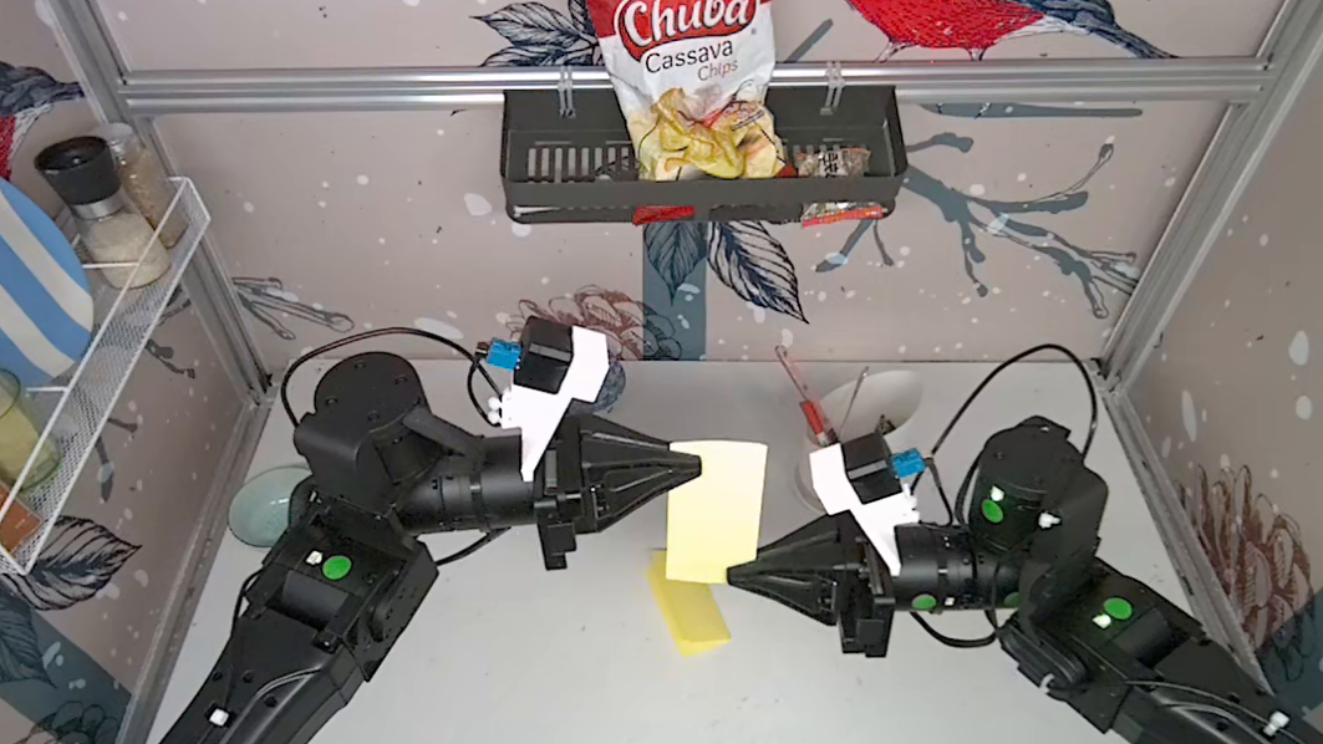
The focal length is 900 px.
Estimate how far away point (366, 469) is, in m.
0.477
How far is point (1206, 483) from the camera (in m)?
1.098
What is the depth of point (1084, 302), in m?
1.233
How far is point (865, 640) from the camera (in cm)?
58.6
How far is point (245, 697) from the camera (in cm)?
46.0
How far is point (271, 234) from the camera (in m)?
1.129
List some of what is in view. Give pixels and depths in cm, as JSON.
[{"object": "black cap salt shaker", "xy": [127, 256], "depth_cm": 84.7}]
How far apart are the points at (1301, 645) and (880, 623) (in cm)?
66.4
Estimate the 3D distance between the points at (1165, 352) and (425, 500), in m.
1.051
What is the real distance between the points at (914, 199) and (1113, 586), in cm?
67.5
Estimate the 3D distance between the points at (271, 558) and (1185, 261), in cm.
110.5
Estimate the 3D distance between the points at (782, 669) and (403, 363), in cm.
61.2
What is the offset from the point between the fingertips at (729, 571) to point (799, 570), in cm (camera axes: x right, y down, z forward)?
4.2, -0.5, -3.0
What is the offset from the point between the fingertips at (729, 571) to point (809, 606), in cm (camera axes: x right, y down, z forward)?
5.4, 2.3, -0.4
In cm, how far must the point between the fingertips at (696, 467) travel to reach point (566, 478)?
9.1
